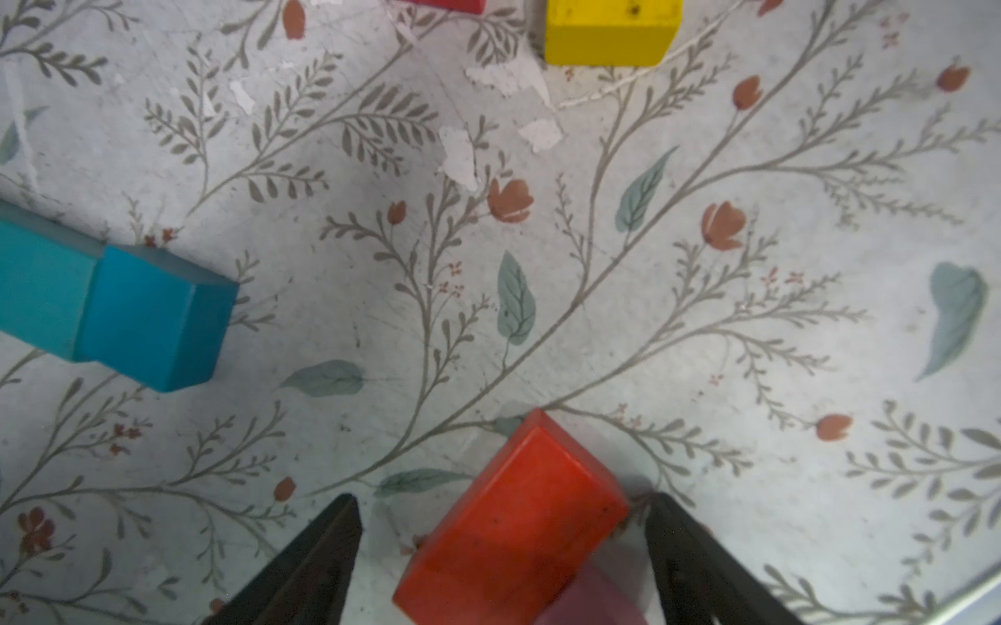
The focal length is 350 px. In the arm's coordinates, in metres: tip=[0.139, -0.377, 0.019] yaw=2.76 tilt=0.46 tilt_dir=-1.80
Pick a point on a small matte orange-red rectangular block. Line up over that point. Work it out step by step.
Small matte orange-red rectangular block: pixel (513, 520)
Going straight down, the gripper lands at: (500, 509)
Offset right in the image ≈ 0.005 m
Offset up in the image ≈ 0.002 m
Image right, in the arm's axes = (cos(yaw), sin(yaw)) = (cos(2.76), sin(2.76)) = (-0.928, 0.372)
Image up, in the arm's axes = (-sin(yaw), cos(yaw)) = (-0.372, -0.928)
Move = offset right * image right + offset up * image up = 0.005 * (-0.928, 0.372) + 0.002 * (-0.372, -0.928) = (-0.005, 0.000) m
New position = tip + move = (0.139, -0.377) + (-0.005, 0.000) = (0.134, -0.377) m
Distance to move = sqrt((-0.005)^2 + 0.000^2) = 0.005 m
Lined up before the move (within 0.02 m)? 0.005 < 0.02, so yes
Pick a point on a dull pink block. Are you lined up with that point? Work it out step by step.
Dull pink block: pixel (590, 601)
Going straight down, the gripper lands at: (500, 509)
Offset right in the image ≈ 0.023 m
Offset up in the image ≈ -0.018 m
Image right, in the arm's axes = (cos(yaw), sin(yaw)) = (cos(2.76), sin(2.76)) = (-0.928, 0.372)
Image up, in the arm's axes = (-sin(yaw), cos(yaw)) = (-0.372, -0.928)
Move = offset right * image right + offset up * image up = 0.023 * (-0.928, 0.372) + (-0.018) * (-0.372, -0.928) = (-0.015, 0.025) m
New position = tip + move = (0.139, -0.377) + (-0.015, 0.025) = (0.124, -0.352) m
Distance to move = sqrt((-0.015)^2 + 0.025^2) = 0.029 m
Lined up (within 0.02 m)? 0.029 >= 0.02, so no
